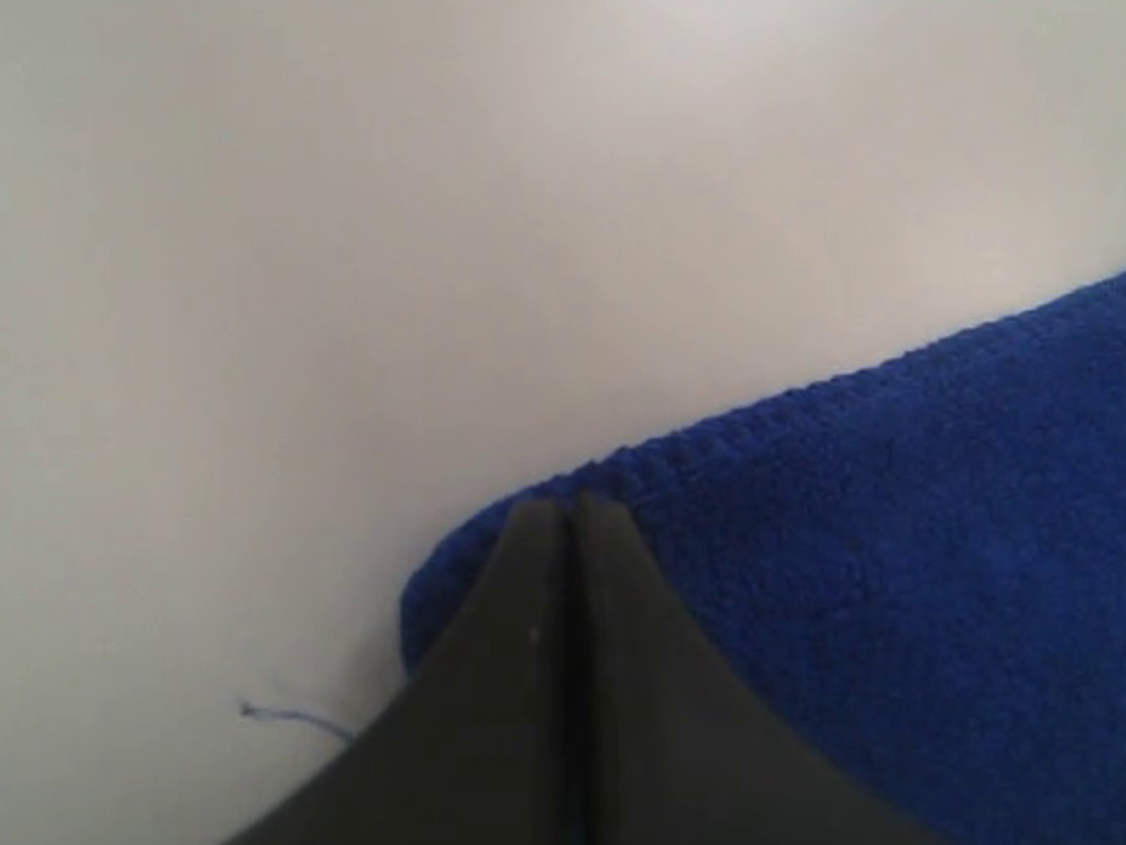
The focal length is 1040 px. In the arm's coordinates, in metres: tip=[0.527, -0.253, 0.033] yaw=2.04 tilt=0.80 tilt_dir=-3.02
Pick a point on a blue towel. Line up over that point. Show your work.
Blue towel: at (956, 552)
Going straight down, the gripper lands at: (518, 597)
Gap right in the image ≈ 0.055 m
Gap up in the image ≈ 0.006 m
Image right, in the arm's axes = (cos(yaw), sin(yaw)) = (cos(2.04), sin(2.04)) = (-0.452, 0.892)
Image up, in the arm's axes = (-sin(yaw), cos(yaw)) = (-0.892, -0.452)
Move = gap right × image right + gap up × image up = 0.055 × (-0.452, 0.892) + 0.006 × (-0.892, -0.452) = (-0.030, 0.046) m
Target = tip + move = (0.527, -0.253) + (-0.030, 0.046) = (0.497, -0.207) m
Distance to move = √((-0.030)² + 0.046²) = 0.055 m
Already lined up (within 0.02 m)? 0.055 ≥ 0.02, so no
